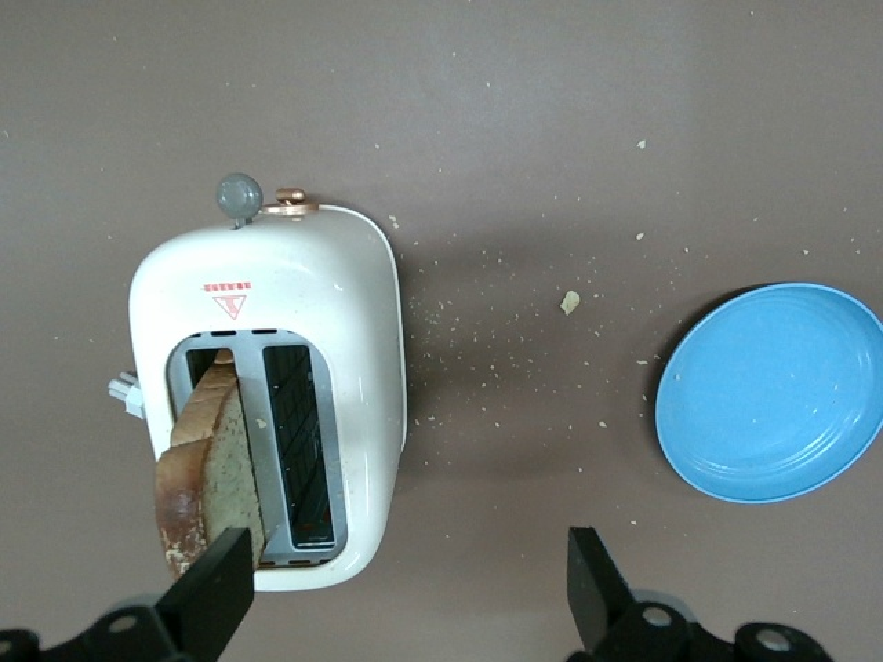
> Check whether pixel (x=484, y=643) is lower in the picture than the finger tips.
yes
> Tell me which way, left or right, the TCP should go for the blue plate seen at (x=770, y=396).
right
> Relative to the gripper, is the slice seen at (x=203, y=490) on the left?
yes
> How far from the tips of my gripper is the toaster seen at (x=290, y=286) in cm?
15.4 centimeters
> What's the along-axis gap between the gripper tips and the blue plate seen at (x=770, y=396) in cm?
29.5 centimeters
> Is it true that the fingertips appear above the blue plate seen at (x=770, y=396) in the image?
no
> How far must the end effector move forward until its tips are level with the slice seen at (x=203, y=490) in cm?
6.8 centimeters
